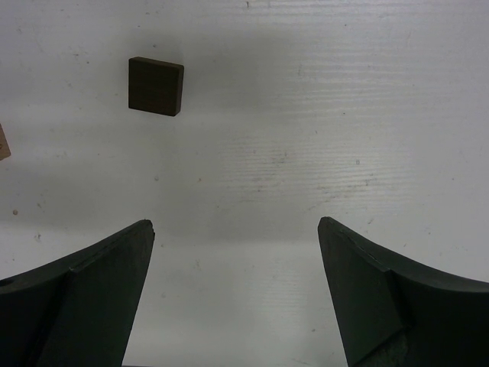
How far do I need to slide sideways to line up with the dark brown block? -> 4.8 cm to the left.
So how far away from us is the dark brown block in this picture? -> Roughly 17.9 cm.
